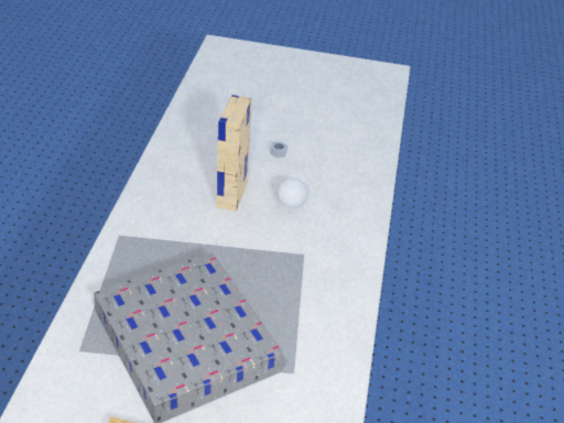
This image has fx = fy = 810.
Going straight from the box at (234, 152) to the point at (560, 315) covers 1.27 m.
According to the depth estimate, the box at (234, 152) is 1.42 m from the camera.
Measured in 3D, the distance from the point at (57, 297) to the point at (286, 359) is 1.12 m.
